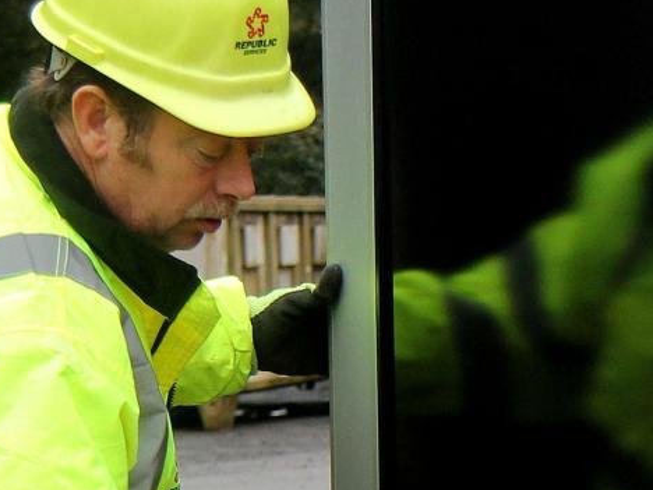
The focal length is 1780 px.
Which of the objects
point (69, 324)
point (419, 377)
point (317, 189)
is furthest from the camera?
point (317, 189)

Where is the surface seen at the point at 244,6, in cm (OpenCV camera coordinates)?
(-10, -28, 215)

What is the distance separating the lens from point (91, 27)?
7.08ft

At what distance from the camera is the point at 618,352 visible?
2.15 meters

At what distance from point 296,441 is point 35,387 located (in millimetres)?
10905

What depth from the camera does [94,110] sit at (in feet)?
7.21

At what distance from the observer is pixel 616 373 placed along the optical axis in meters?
2.15

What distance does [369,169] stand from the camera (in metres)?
2.50

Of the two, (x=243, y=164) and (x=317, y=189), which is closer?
(x=243, y=164)

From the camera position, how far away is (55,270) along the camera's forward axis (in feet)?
6.60

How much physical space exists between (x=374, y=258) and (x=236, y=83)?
0.43 m

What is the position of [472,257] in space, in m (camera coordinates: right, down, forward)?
(0.19, 0.02, 2.35)

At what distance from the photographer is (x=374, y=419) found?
8.11 feet

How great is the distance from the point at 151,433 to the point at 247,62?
1.51 feet

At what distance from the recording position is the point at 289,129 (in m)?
2.16

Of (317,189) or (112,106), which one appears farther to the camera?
(317,189)

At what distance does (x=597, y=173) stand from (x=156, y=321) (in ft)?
2.01

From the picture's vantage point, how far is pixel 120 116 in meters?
2.19

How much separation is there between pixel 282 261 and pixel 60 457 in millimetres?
12699

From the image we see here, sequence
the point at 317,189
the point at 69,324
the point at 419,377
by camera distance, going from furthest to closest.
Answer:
the point at 317,189 → the point at 419,377 → the point at 69,324

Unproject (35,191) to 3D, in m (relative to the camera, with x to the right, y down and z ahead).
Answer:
(-0.35, -0.06, 2.17)

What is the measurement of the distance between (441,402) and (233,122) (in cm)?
52
